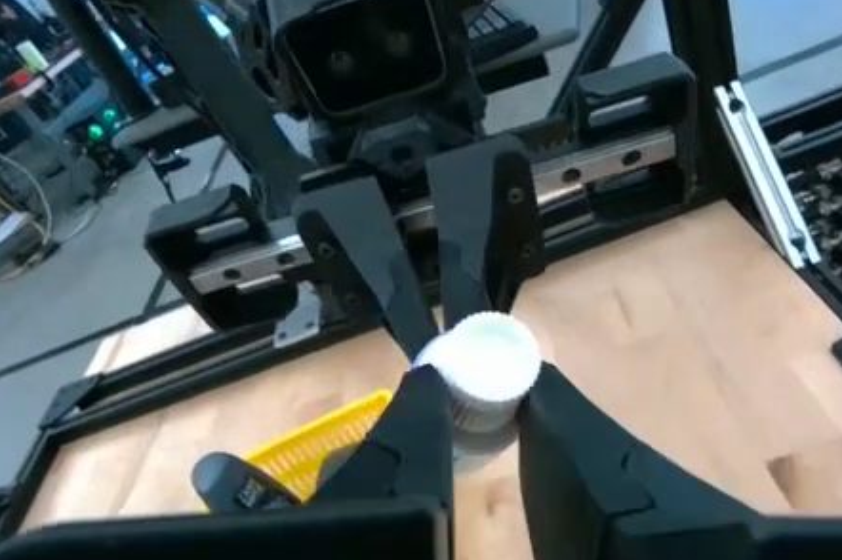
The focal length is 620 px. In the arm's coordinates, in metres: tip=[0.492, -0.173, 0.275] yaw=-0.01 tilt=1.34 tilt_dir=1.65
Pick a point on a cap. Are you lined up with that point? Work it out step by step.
Cap: at (484, 355)
Where the gripper would land if lowered vertically: (484, 386)
Error right in the picture ≈ 0.004 m
Error up in the picture ≈ -0.006 m (measured parallel to the ground, though from here the point appears above the landing spot)
Picture right, in the arm's axes = (cos(yaw), sin(yaw)) = (cos(-0.01), sin(-0.01)) = (1.000, -0.010)
Picture up, in the arm's axes = (-sin(yaw), cos(yaw)) = (0.010, 1.000)
Move = error right * picture right + error up * picture up = 0.004 * (1.000, -0.010) + (-0.006) * (0.010, 1.000) = (0.004, -0.006) m
Goal = tip + move = (0.492, -0.173) + (0.004, -0.006) = (0.496, -0.179) m
Length of the move = sqrt(0.004^2 + (-0.006)^2) = 0.007 m
Lined up (within 0.02 m)? 0.007 < 0.02, so yes
